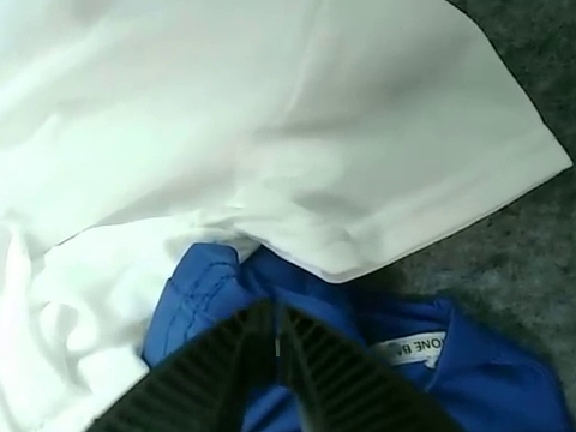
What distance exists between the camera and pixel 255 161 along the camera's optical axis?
18.2 centimetres

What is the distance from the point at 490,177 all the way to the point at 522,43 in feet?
0.150

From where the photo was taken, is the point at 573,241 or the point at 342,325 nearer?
the point at 342,325

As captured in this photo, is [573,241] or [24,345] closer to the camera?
[24,345]

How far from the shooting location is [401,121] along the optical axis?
18.2cm

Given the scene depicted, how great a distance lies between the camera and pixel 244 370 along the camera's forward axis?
112mm

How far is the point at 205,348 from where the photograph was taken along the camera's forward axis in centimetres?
11.1

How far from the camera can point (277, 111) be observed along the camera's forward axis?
0.175m

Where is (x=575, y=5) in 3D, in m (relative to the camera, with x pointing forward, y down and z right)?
(0.177, -0.069, 0.094)

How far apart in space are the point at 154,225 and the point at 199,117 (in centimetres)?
3.8

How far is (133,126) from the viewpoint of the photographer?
181 mm

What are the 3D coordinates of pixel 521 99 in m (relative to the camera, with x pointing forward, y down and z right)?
(0.181, -0.039, 0.078)

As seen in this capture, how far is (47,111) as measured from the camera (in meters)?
0.182

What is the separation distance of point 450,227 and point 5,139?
154 mm

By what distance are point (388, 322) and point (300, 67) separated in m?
0.098

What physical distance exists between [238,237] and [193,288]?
0.083 feet

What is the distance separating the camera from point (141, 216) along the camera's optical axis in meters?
0.180

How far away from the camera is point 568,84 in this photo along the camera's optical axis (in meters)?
0.182

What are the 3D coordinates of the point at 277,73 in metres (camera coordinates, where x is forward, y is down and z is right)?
(0.172, -0.045, -0.003)
